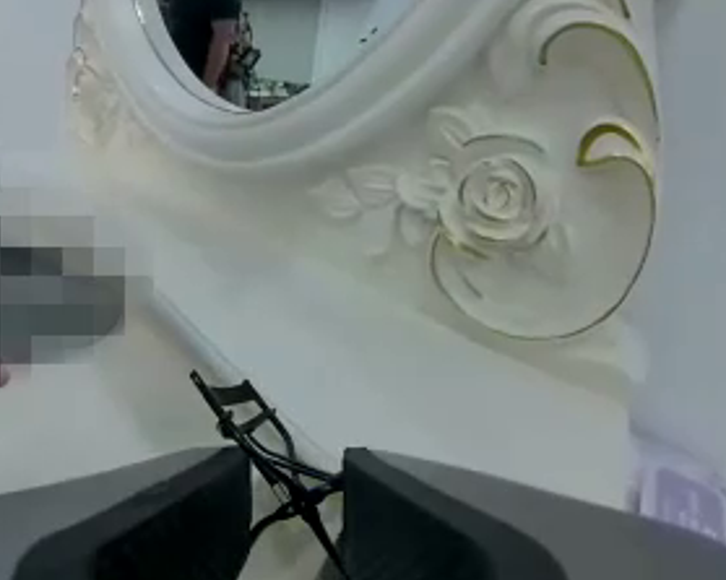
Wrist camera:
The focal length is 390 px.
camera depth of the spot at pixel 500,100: 19.4 centimeters
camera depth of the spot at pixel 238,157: 29.1 centimeters
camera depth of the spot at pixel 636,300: 19.4 centimeters
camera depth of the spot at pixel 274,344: 22.1 centimeters
